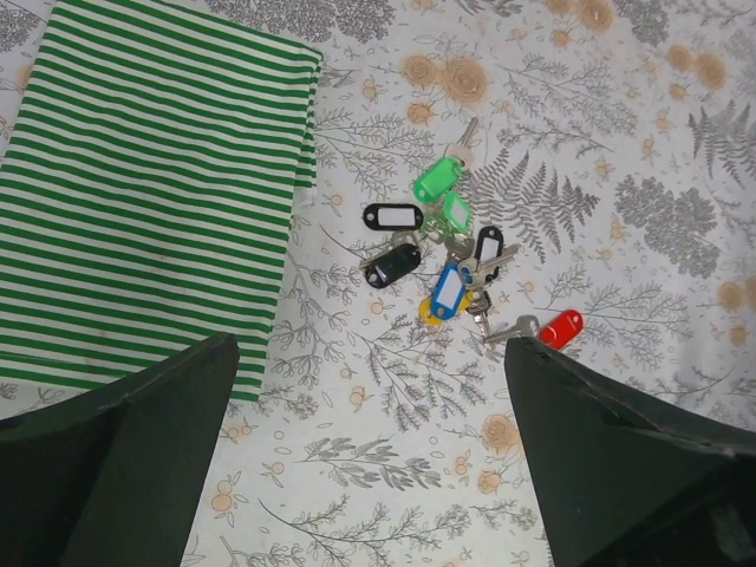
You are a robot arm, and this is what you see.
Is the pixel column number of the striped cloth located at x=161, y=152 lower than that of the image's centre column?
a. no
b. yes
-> b
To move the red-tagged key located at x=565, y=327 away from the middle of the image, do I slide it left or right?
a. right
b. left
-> a
